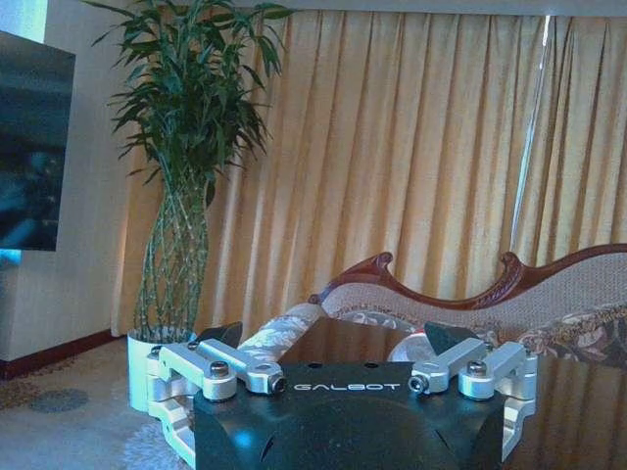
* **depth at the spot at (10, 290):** 194 centimetres
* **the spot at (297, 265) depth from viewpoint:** 250 centimetres
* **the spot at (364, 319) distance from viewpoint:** 159 centimetres
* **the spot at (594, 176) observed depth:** 219 centimetres
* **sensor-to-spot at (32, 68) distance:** 171 centimetres
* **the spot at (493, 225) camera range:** 223 centimetres
